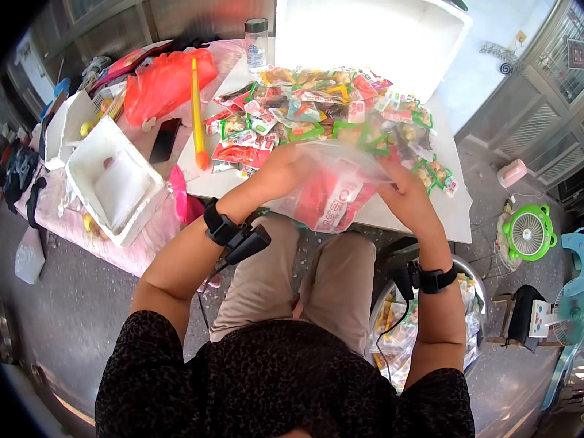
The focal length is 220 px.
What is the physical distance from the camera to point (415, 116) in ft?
1.881

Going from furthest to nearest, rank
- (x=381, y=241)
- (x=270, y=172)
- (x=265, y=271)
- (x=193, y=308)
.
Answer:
(x=381, y=241) → (x=193, y=308) → (x=265, y=271) → (x=270, y=172)

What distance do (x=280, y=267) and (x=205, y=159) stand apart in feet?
0.993

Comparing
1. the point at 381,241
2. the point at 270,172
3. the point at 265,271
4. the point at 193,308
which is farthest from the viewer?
the point at 381,241

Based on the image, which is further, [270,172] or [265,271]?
[265,271]

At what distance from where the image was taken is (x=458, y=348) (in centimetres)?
22.8

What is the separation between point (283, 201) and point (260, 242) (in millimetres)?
103

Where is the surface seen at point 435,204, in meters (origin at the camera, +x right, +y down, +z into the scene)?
(0.361, -0.037, 0.479)

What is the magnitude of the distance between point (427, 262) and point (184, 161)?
557 mm

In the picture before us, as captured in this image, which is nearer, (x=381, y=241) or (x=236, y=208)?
(x=236, y=208)

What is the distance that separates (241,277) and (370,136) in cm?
44.1

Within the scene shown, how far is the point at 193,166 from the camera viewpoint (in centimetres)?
50.0

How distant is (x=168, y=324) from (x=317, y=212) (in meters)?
0.272

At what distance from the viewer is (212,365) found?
0.192 metres

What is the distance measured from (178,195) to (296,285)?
0.596 meters

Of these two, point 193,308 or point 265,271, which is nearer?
point 265,271

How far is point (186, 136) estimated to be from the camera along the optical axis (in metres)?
0.604

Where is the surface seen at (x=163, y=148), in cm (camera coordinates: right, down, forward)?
(-39.7, -21.2, 57.6)

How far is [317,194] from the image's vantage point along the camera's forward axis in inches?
13.05

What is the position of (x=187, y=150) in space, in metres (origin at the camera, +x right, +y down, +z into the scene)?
(-0.272, -0.175, 0.510)

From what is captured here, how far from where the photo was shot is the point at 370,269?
1.596 feet

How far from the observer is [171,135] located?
0.586m

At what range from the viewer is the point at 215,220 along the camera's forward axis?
0.271m
